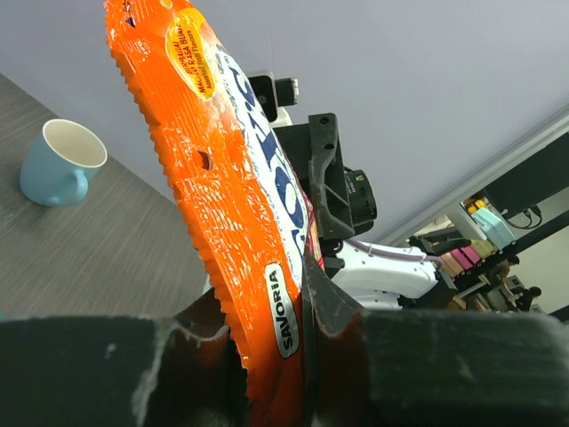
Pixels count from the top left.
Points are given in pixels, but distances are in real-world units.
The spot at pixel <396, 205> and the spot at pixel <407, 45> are 32 centimeters apart.
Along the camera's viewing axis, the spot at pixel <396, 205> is 76 centimeters out.
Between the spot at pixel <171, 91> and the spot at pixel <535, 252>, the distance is 625 centimeters.
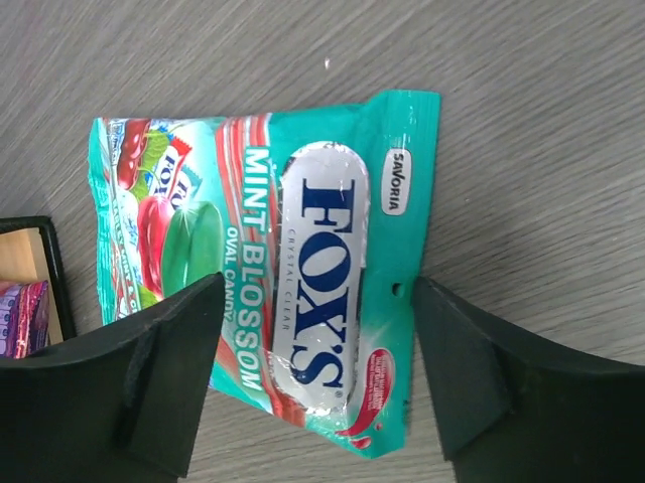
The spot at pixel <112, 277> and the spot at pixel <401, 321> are 14 centimeters apart.
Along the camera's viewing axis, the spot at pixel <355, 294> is 14 centimeters out.
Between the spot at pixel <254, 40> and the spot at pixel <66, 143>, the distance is 15 centimeters.
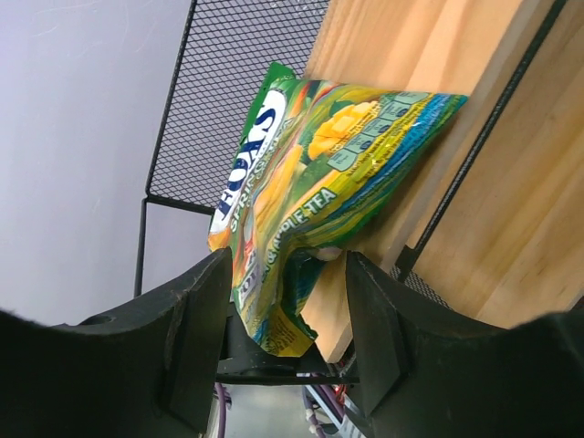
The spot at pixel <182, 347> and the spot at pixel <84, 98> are 55 centimeters apart.
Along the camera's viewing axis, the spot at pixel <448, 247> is 29 centimeters out.
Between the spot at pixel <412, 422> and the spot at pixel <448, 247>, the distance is 24 centimeters.
